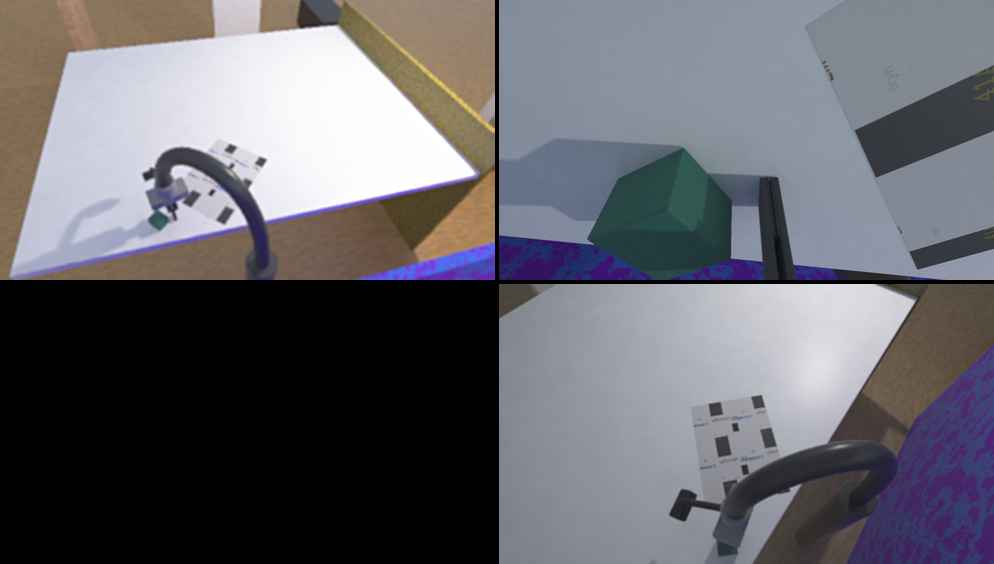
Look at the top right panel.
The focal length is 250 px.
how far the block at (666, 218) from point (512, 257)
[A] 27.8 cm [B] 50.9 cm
[B] 50.9 cm
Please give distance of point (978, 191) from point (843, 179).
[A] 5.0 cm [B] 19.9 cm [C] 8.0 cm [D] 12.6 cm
[C] 8.0 cm
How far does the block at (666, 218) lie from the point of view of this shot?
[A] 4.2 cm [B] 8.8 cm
[B] 8.8 cm
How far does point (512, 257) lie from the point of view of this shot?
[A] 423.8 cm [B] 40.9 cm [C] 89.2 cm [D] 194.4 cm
[B] 40.9 cm
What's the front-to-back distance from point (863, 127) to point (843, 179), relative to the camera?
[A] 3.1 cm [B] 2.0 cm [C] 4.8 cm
[B] 2.0 cm
